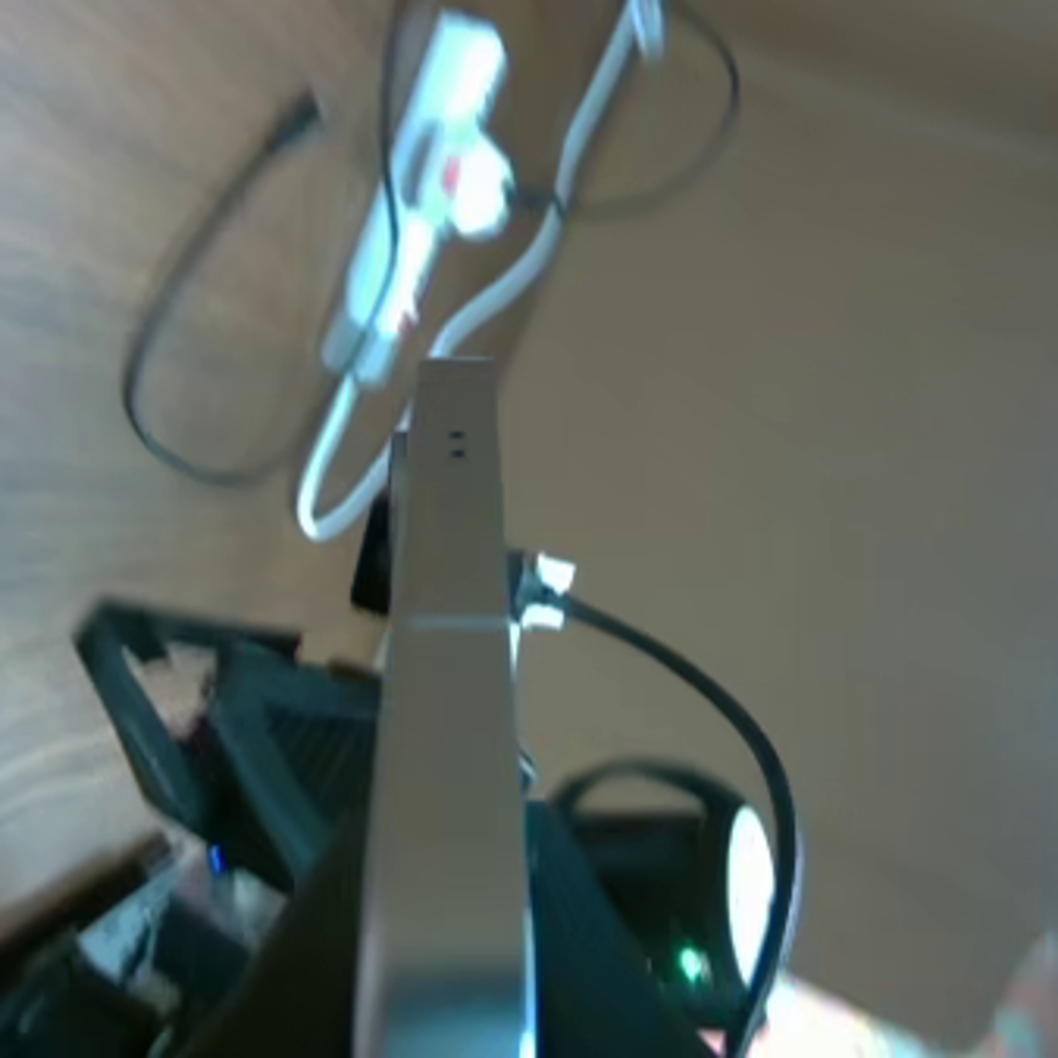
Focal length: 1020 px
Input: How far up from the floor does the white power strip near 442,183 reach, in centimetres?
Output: ~5 cm
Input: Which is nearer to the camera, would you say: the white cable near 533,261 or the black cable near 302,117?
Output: the black cable
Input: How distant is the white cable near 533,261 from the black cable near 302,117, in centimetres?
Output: ~45 cm
